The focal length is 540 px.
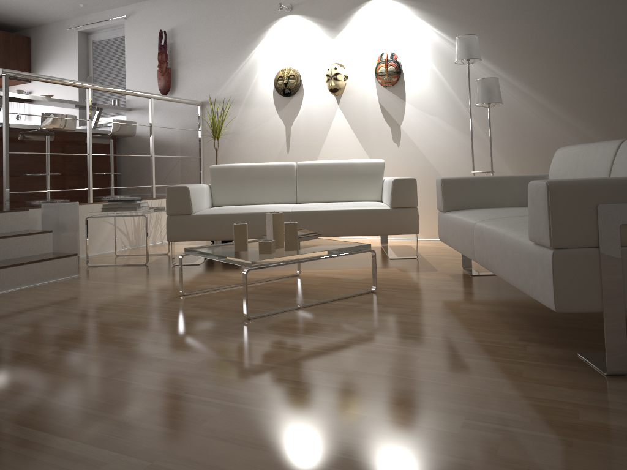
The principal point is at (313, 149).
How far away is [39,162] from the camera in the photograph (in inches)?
221

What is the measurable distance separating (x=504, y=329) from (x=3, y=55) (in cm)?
724

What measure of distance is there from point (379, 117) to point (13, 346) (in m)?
3.66

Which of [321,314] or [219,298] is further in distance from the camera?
[219,298]

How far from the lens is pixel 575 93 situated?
14.2 feet

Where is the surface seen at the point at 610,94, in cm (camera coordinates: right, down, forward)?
(233, -43, 421)

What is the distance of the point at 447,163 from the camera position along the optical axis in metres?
4.78

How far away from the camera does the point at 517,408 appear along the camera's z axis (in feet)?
4.53

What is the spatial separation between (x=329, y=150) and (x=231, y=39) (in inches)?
67.8

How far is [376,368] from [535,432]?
0.55 meters

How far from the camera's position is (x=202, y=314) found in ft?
8.08

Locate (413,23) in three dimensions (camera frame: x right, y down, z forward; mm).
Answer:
(925, -1162, 4954)

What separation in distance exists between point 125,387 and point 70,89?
20.4ft

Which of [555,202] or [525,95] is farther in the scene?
[525,95]

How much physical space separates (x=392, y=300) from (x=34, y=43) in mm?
6792

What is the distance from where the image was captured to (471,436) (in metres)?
1.25

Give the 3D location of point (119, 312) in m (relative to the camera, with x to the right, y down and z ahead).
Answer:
(-0.92, 0.78, 2.55)

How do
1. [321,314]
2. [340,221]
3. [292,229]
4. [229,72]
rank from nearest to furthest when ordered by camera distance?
[321,314] → [292,229] → [340,221] → [229,72]

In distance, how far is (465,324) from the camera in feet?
7.08

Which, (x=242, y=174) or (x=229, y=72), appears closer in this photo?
(x=242, y=174)

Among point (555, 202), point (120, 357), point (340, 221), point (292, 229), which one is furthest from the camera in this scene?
point (340, 221)

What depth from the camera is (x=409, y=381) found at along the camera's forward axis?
159 cm

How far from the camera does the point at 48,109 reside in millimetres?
7258
